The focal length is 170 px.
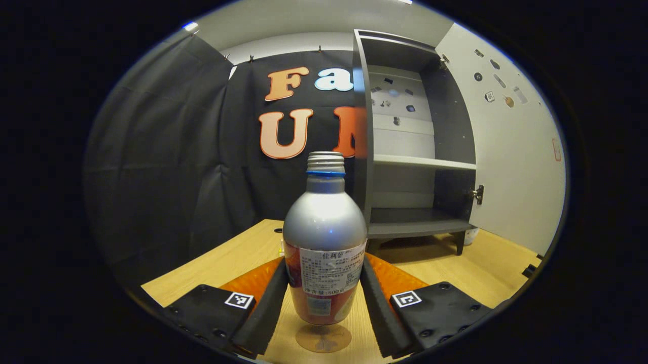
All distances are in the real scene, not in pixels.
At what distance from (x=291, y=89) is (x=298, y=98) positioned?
10.4 cm

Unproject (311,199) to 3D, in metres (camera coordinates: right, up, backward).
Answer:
(-0.008, -0.013, -0.107)

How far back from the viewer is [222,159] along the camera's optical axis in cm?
77.3

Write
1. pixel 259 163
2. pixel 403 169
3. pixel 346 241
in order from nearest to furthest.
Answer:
pixel 346 241, pixel 403 169, pixel 259 163

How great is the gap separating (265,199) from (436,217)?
2.623 ft

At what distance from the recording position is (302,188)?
0.801 meters

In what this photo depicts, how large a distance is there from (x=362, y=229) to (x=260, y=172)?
80.6cm

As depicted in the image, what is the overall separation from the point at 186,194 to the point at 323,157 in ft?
2.635

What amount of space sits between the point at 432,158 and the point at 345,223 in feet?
2.272

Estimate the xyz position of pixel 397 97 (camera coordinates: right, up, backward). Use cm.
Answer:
(33.9, 44.6, -60.1)

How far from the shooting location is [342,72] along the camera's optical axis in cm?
76.9

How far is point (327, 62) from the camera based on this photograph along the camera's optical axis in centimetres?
78.3

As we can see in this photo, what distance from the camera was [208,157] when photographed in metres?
0.699

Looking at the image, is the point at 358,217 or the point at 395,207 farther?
the point at 395,207

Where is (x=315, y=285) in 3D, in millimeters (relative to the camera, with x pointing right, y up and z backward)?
(-6, -82, -92)

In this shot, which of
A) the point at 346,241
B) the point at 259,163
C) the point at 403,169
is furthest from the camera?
the point at 259,163

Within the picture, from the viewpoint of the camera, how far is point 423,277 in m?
0.296

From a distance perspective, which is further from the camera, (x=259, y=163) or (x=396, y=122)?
(x=259, y=163)

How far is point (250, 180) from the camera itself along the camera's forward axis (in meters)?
0.833

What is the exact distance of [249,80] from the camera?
806 mm

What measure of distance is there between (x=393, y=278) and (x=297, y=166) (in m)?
0.745

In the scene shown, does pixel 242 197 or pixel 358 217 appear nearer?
pixel 358 217

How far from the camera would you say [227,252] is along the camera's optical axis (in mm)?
406
